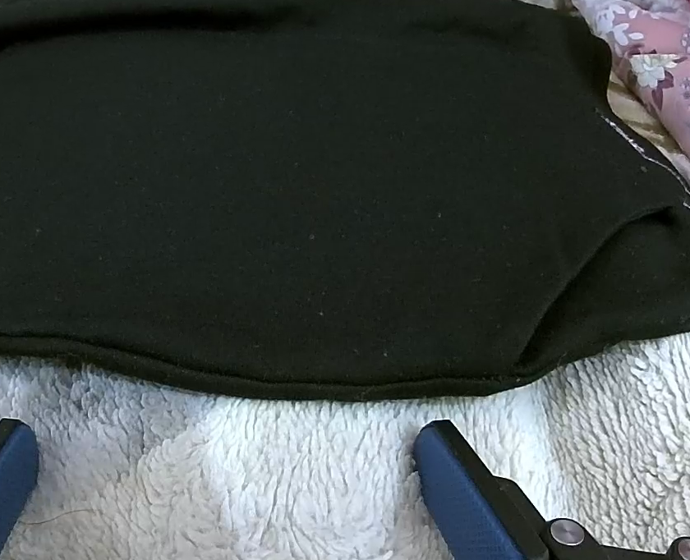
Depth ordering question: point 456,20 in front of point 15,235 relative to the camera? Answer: nope
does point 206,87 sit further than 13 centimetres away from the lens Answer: yep
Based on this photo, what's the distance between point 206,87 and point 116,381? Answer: approximately 12.9 centimetres
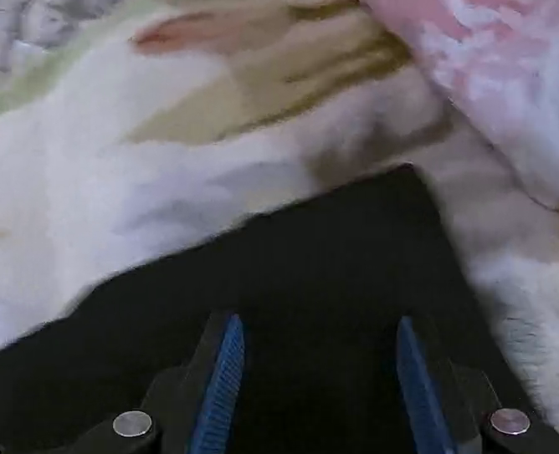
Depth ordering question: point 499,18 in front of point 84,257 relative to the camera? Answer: yep
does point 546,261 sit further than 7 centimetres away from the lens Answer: yep
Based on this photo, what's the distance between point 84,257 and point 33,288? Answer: approximately 3.3 centimetres
